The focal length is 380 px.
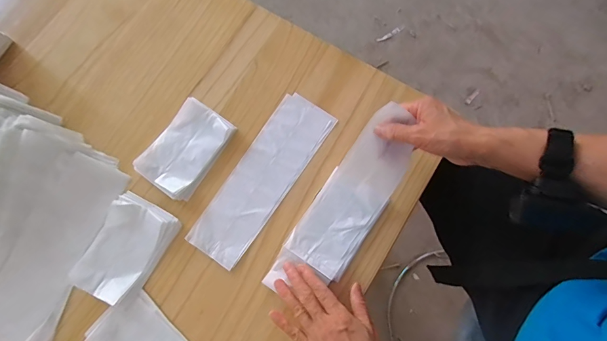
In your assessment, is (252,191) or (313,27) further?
(313,27)

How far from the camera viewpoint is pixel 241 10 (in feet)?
1.877

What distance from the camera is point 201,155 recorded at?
1.705 feet

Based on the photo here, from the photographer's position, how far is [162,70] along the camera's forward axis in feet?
1.833

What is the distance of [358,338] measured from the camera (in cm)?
41.8

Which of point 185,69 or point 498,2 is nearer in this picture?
point 185,69

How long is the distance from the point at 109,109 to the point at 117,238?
18.8 centimetres

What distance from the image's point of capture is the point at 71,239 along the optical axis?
19.71 inches

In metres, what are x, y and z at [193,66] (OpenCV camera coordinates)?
(-0.165, -0.155, 0.562)

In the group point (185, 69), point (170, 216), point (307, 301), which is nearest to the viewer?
point (307, 301)

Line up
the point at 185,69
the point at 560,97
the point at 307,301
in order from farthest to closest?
the point at 560,97 > the point at 185,69 > the point at 307,301

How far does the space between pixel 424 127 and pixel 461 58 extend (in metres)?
0.714

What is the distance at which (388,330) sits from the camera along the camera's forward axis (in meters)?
0.915

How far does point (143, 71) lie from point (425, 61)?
76.1cm

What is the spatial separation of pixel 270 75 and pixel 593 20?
992 mm

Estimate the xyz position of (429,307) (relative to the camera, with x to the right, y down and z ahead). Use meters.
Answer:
(0.312, 0.340, 0.935)

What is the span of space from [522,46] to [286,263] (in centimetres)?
92.8

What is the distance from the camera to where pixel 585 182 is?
1.143 feet

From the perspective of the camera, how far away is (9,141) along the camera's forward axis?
1.527 ft

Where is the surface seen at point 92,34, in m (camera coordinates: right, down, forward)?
(-0.319, -0.205, 0.568)

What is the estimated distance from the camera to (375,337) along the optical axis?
426 millimetres

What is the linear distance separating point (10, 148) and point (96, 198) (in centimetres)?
11.3
